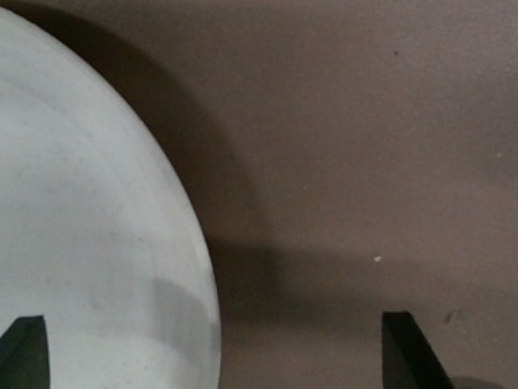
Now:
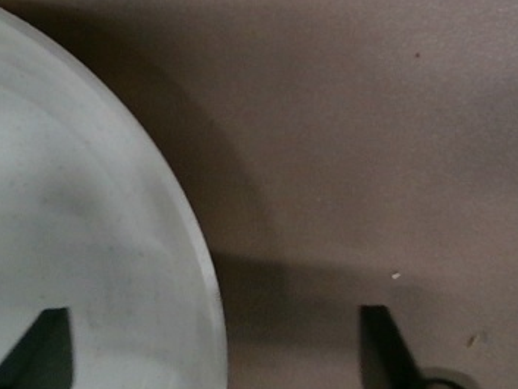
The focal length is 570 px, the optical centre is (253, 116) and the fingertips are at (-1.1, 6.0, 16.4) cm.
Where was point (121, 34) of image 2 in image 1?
[121, 34]
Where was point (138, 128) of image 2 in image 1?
[138, 122]
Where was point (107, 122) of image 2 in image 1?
[109, 116]
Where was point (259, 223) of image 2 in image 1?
[251, 211]
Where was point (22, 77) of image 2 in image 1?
[29, 74]
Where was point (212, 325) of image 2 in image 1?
[207, 307]
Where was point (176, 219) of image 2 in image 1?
[174, 207]
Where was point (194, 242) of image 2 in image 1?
[190, 229]
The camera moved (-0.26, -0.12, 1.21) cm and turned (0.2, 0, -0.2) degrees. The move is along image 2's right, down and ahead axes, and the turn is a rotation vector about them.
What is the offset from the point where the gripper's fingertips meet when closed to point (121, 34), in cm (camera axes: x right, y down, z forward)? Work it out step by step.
In image 1: (121, 34)
Lens distortion: small
Corrected for the turn = (121, 34) rotated by (-0.2, 0, 0.2) degrees = (121, 36)
Parallax in y = 36 − 34 = 2 px, too small to triangulate
Depth by eye ≈ 16.3 cm
Right of the camera = (x − centre x) × depth ÷ focal length = (121 − 253) × 16.3 ÷ 570 = -3.8 cm
Down from the camera = (y − centre y) × depth ÷ focal length = (34 − 116) × 16.3 ÷ 570 = -2.3 cm
From the fingertips = (right, down, depth) − fingertips = (-3.8, -2.3, 16.3) − (-1.1, 6.0, 16.4) = (-2.7, -8.3, -0.1) cm
Between the fingers? no
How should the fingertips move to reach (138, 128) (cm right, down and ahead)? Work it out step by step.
In image 1: (138, 122)
Lens distortion: small
Corrected for the turn = (138, 122) rotated by (-0.2, 0, 0.2) degrees = (138, 124)
Parallax in y = 124 − 128 = -4 px, too small to triangulate
Depth by eye ≈ 14.4 cm
Right of the camera = (x − centre x) × depth ÷ focal length = (138 − 253) × 14.4 ÷ 570 = -2.9 cm
Down from the camera = (y − centre y) × depth ÷ focal length = (128 − 116) × 14.4 ÷ 570 = 0.3 cm
From the fingertips = (right, down, depth) − fingertips = (-2.9, 0.3, 14.4) − (-1.1, 6.0, 16.4) = (-1.8, -5.7, -2.0) cm
Between the fingers? no
